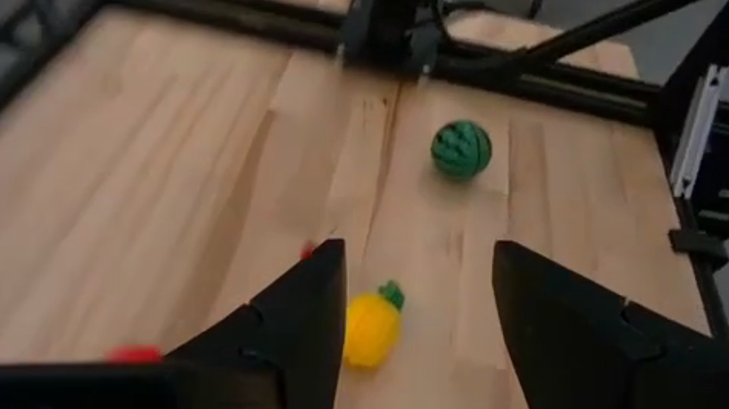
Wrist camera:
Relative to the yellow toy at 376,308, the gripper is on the right.
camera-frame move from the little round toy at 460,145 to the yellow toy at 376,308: 3.3 inches to the left, 5.3 inches down and 4.5 inches back
